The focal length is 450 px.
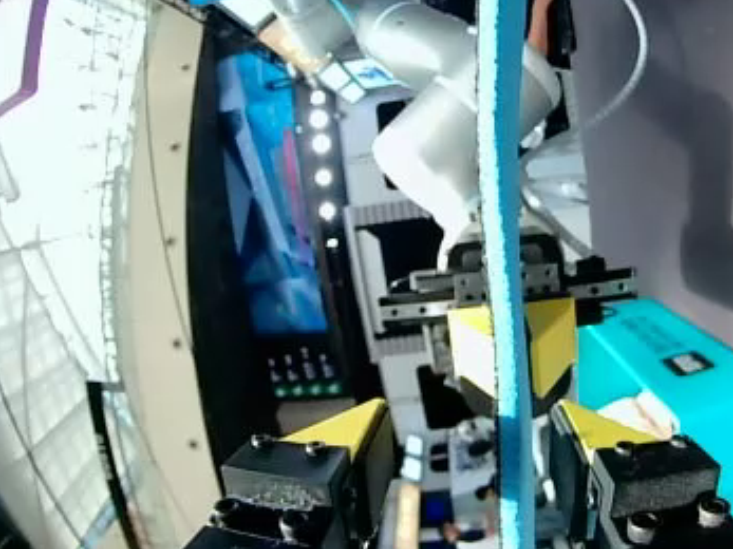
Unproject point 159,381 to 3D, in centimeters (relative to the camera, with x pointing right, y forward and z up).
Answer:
(-270.4, 520.1, -137.1)

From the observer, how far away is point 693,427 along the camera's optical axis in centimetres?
32.5

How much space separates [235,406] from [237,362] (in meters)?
0.645

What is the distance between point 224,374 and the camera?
19.612 ft

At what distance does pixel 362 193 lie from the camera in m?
6.256

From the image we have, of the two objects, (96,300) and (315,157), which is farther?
(315,157)

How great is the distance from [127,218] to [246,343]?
2.496 m

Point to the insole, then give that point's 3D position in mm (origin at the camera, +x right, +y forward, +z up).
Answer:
[499,138], at (32, 101, 33)

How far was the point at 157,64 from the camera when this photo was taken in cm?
515.4

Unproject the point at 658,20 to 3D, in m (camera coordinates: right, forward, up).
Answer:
(0.379, 0.437, 0.348)

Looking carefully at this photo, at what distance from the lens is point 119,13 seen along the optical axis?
4534 millimetres

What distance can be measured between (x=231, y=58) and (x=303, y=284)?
3.502 m

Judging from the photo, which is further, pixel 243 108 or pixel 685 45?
pixel 243 108

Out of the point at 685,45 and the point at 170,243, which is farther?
the point at 170,243

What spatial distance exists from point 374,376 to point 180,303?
123.55 inches

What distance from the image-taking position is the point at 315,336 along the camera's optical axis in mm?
6775

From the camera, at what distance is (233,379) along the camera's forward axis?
20.079ft

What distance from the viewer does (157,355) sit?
17.294 ft
